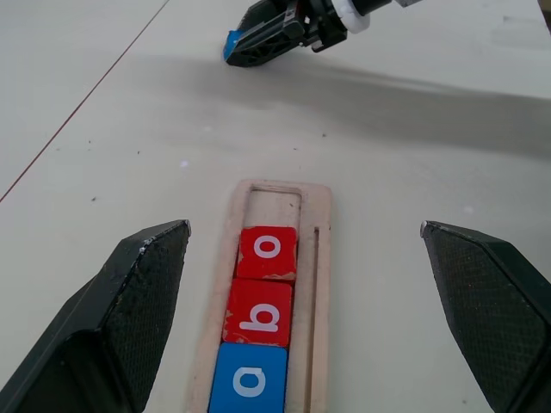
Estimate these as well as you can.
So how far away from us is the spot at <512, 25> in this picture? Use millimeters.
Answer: 332 mm
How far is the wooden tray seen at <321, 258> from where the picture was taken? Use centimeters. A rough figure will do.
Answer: 19 cm
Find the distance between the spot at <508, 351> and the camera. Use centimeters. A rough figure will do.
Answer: 7 cm
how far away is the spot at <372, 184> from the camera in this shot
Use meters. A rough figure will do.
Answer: 0.22 m
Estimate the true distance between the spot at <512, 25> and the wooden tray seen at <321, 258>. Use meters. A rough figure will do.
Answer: 0.33 m
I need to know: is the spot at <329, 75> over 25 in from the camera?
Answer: no
